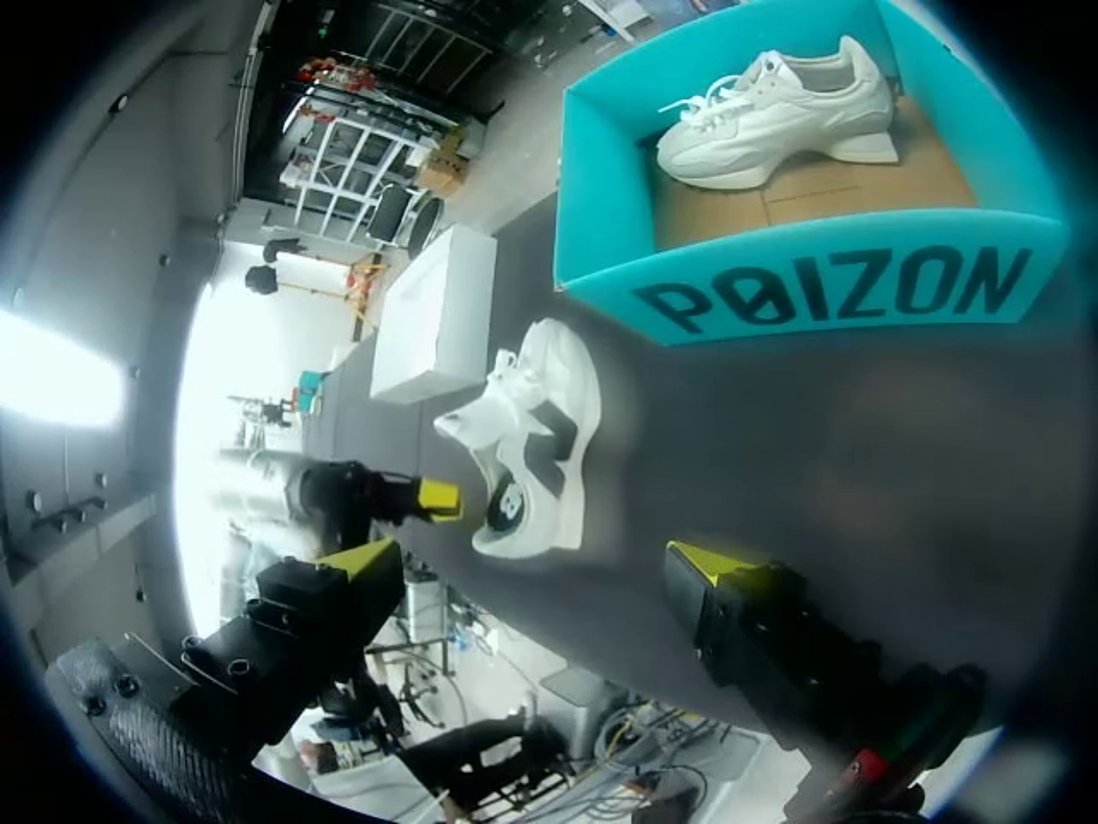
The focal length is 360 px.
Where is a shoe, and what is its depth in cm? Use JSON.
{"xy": [527, 430], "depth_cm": 38.4}
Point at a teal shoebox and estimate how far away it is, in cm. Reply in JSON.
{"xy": [688, 292], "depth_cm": 22.7}
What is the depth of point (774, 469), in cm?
26.1
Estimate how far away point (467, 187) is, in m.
2.70
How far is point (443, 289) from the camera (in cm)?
56.5
